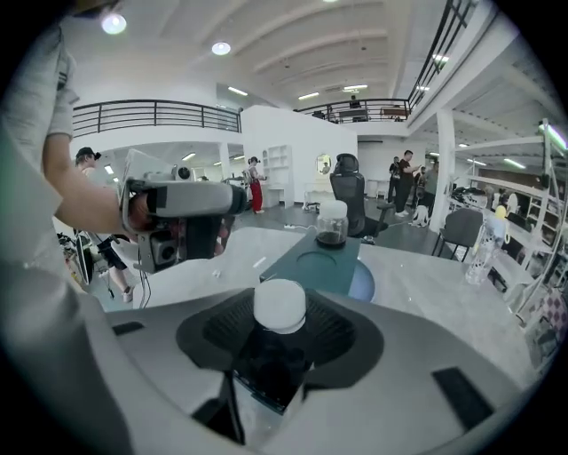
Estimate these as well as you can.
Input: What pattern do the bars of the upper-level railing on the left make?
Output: Horizontal parallel lines
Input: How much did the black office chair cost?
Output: I can't tell the chair's price from a photo.
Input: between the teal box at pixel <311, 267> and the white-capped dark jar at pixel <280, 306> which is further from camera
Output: the teal box
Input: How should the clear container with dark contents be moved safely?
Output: Grip it firmly around its sides and keep it upright so nothing spills.
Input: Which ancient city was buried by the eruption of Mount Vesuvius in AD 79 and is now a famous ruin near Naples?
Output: Pompeii
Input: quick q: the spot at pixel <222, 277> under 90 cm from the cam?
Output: yes
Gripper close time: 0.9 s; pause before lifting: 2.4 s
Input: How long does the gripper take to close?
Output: 0.9 s
